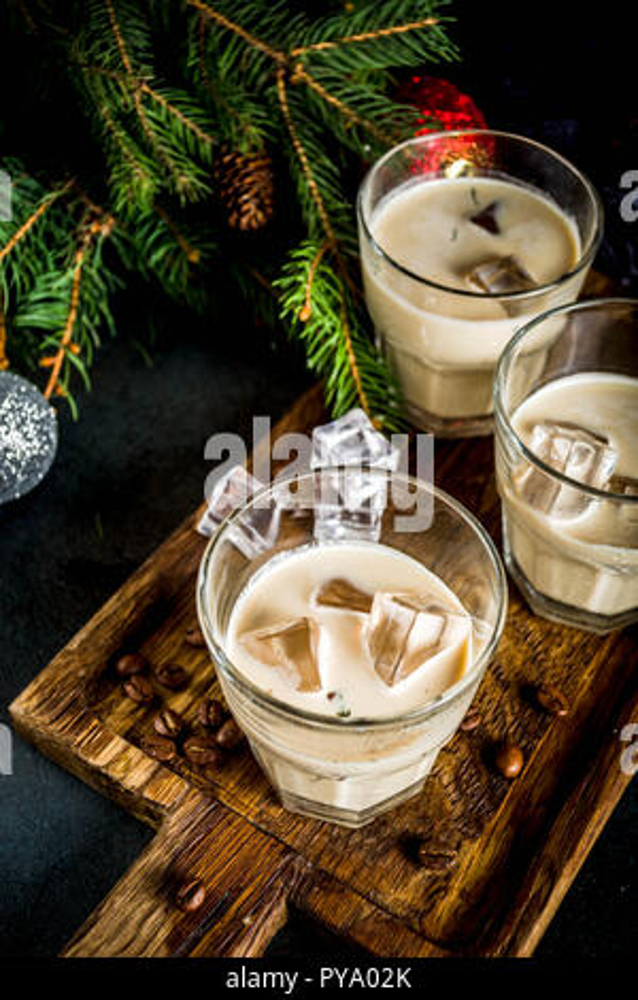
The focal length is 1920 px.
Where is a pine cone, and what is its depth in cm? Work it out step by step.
Location: (245, 188)
Opposite edges: (239, 154), (254, 228)
Size in pixels = sqrt((254 - 239)^2 + (228 - 154)^2) = 76 px
True size: about 2.8 cm
Depth = focal length * true size / size in pixels = 1920 * 2.8 / 76 = 70.7 cm
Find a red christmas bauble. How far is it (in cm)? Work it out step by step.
Location: (445, 120)
Opposite edges: (413, 75), (477, 164)
Size in pixels = sqrt((477 - 413)^2 + (164 - 75)^2) = 110 px
True size: about 4.1 cm
Depth = focal length * true size / size in pixels = 1920 * 4.1 / 110 = 71.6 cm
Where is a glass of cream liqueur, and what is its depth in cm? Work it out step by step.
Location: (351, 635)
Opposite edges: (334, 822), (364, 469)
Size in pixels = sqrt((364 - 334)^2 + (822 - 469)^2) = 354 px
True size: about 11.1 cm
Depth = focal length * true size / size in pixels = 1920 * 11.1 / 354 = 60.2 cm
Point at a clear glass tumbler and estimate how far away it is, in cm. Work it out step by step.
Location: (351, 745)
Opposite edges: (326, 818), (377, 469)
Size in pixels = sqrt((377 - 326)^2 + (818 - 469)^2) = 353 px
True size: about 11.0 cm
Depth = focal length * true size / size in pixels = 1920 * 11.0 / 353 = 59.8 cm
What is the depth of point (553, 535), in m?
0.641
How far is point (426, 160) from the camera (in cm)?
71.0
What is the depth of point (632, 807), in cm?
67.5
